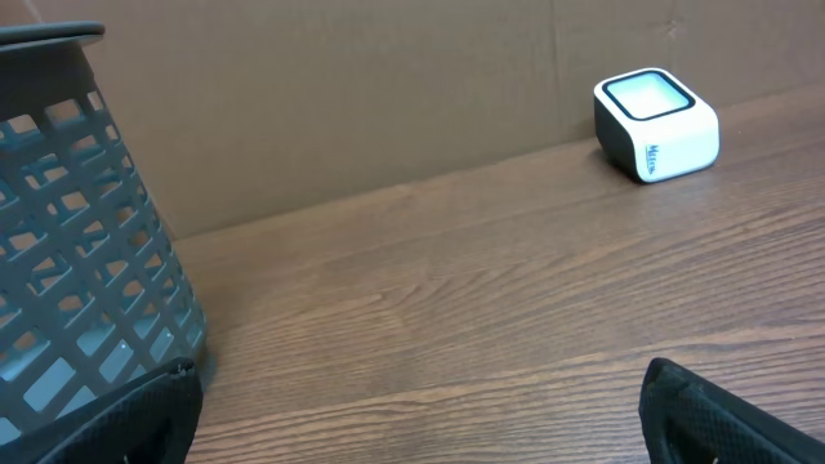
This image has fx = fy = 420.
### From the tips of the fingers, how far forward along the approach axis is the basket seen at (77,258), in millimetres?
approx. 139mm

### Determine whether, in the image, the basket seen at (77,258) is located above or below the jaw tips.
above

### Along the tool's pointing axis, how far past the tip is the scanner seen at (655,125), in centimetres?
approx. 36.7cm

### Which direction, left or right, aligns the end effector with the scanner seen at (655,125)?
right

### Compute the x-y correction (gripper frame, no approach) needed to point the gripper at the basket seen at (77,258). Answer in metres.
left: 0.197m; down: 0.047m

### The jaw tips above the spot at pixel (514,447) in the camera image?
yes

